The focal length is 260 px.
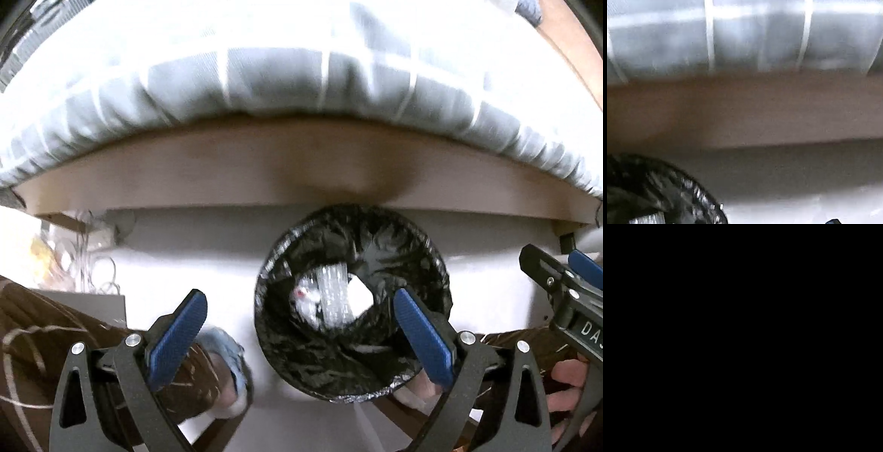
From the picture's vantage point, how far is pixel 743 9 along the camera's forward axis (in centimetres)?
11.7

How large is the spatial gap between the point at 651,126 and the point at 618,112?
43mm

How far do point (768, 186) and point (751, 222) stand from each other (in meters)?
0.09

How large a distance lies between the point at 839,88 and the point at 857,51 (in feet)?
0.28

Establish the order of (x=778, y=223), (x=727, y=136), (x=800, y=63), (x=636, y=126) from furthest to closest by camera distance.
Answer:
(x=778, y=223) → (x=727, y=136) → (x=636, y=126) → (x=800, y=63)

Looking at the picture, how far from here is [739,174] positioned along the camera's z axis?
569 mm

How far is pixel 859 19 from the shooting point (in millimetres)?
125

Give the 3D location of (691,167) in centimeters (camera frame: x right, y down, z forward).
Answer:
(-11.7, 12.0, 56.1)

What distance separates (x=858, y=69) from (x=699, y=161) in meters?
0.47

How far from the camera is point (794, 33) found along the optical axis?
0.13 m

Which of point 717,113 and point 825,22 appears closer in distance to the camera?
point 825,22

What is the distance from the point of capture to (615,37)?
109 millimetres

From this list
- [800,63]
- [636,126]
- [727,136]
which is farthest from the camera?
[727,136]

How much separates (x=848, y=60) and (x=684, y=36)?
0.09 meters

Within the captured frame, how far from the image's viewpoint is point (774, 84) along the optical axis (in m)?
0.20

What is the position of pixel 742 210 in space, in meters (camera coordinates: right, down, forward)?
(-0.003, 0.209, 0.535)

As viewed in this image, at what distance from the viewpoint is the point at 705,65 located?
13.4 cm

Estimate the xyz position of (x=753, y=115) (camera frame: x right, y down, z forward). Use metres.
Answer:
(0.008, 0.003, 0.250)

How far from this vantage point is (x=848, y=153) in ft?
2.05

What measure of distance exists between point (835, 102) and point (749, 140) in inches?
4.50

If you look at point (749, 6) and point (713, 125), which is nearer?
point (749, 6)

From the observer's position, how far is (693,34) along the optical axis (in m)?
0.12
